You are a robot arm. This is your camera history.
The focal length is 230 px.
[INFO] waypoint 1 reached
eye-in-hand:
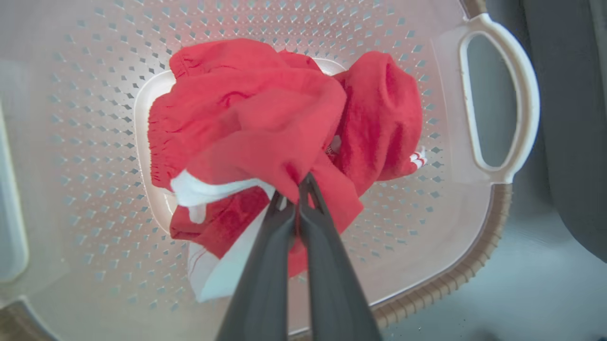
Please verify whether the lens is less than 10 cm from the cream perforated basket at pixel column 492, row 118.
no
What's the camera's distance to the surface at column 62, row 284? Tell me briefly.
The surface at column 62, row 284 sits about 11.6 cm away.
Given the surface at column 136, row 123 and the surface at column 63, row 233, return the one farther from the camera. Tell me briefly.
My answer is the surface at column 136, row 123.
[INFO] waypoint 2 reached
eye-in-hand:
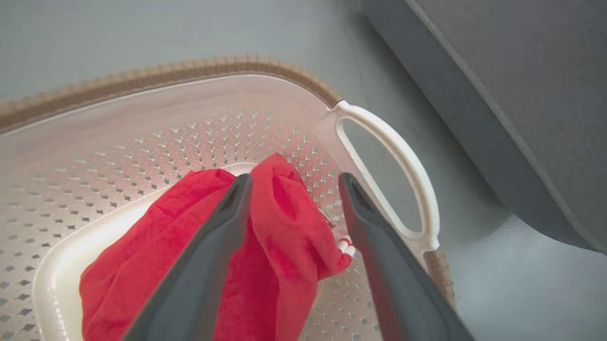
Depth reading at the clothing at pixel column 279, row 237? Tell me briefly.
14.9 cm.
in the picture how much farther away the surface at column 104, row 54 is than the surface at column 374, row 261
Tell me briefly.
By about 22.3 cm.
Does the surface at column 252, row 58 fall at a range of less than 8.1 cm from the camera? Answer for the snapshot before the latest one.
no
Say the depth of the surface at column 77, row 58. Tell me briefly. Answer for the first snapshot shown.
14.4 cm.
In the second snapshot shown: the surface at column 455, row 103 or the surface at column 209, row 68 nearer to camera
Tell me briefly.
the surface at column 209, row 68
